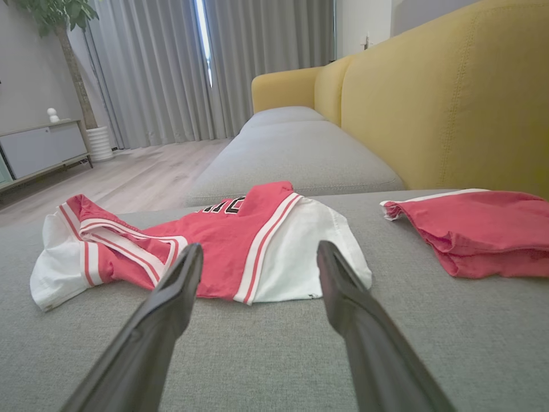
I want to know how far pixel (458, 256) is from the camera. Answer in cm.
26.5 centimetres
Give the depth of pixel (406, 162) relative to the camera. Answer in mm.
713 millimetres
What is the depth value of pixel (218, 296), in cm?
24.7 centimetres
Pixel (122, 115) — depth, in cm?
368.8 centimetres
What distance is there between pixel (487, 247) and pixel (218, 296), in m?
0.246 metres
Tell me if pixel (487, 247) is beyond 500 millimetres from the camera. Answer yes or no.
No
